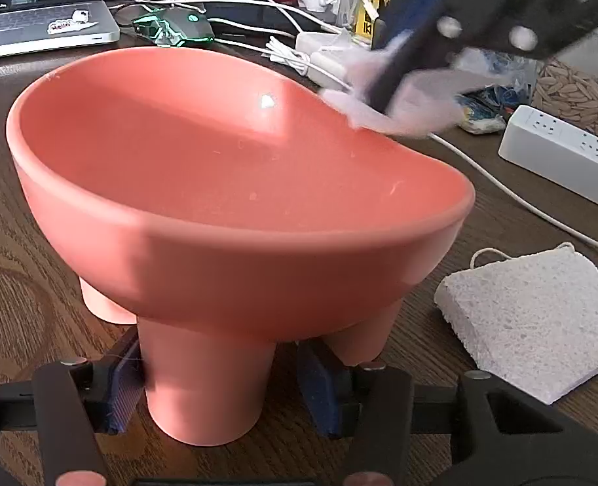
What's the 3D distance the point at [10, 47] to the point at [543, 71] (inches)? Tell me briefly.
As the crow flies, the point at [10, 47] to the point at [543, 71] is 20.4 in.

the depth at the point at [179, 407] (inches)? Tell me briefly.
The point at [179, 407] is at a depth of 4.9 in.

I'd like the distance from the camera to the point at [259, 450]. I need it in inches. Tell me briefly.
The range from the camera to the point at [259, 450] is 5.5 in.

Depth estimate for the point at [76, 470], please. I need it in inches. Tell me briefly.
The point at [76, 470] is at a depth of 2.4 in.

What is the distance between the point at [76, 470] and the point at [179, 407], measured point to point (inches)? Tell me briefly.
The point at [76, 470] and the point at [179, 407] sit about 2.5 in from each other.

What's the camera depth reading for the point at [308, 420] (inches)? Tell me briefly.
The distance between the lens and the point at [308, 420] is 6.0 in.

